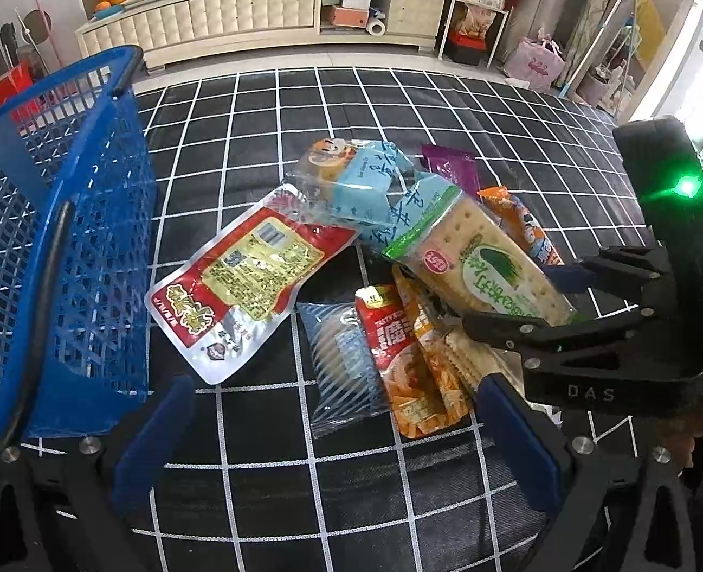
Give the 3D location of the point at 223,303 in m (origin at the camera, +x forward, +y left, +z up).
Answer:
(0.200, 0.081, -0.012)

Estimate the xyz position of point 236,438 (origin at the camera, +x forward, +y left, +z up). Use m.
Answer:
(0.171, 0.066, -0.090)

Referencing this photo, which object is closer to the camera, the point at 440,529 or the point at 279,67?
the point at 440,529

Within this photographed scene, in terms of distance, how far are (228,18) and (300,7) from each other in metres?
0.32

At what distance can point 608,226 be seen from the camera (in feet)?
0.95

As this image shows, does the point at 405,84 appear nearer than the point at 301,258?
No

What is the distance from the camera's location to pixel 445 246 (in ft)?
0.61

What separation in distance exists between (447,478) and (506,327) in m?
0.10

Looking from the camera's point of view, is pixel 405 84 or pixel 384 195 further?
pixel 405 84

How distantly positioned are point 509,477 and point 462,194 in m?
0.19

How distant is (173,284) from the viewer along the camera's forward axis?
202 mm

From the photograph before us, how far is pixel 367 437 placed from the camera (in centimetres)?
18.0

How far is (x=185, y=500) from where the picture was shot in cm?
14.8

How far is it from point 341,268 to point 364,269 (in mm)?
16

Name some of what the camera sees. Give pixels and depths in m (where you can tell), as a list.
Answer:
- black checked cloth [383,497]: 0.163 m
- blue plastic mesh basket [20,259]

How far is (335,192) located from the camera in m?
0.21

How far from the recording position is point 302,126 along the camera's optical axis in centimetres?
30.3

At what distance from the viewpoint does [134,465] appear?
0.201ft
